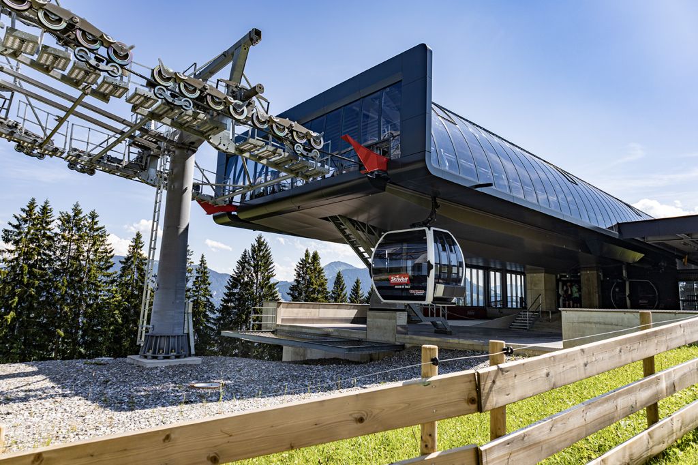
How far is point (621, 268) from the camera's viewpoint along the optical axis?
123ft

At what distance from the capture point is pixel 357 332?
19.2m

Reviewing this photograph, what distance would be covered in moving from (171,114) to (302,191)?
9324 millimetres

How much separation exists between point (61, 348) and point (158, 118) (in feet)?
144

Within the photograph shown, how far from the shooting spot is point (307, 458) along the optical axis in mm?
5168

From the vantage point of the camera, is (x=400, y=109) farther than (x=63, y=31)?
Yes

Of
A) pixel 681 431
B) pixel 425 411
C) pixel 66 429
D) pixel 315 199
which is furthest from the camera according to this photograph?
pixel 315 199

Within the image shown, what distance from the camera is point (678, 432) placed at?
455 centimetres

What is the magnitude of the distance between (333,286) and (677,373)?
70662mm

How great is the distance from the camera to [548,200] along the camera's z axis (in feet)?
77.0

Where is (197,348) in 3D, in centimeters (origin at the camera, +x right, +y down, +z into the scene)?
(-1933, 1481, 5703)

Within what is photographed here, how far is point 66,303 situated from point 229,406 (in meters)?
46.6

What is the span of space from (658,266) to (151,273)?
3970 cm

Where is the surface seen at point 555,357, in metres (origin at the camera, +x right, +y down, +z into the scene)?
(1.48, 0.89, 3.20)

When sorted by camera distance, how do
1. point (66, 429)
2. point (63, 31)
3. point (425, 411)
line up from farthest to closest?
1. point (63, 31)
2. point (66, 429)
3. point (425, 411)

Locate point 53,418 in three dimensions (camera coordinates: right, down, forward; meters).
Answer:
(-5.50, 3.46, 8.34)

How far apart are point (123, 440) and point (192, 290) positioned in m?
62.8

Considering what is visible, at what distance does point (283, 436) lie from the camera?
2.05m

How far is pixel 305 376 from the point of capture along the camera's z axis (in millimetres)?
12586

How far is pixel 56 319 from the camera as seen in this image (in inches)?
1772

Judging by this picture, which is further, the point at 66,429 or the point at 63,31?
the point at 63,31

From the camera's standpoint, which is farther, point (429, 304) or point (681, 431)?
point (429, 304)

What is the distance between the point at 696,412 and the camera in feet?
16.3
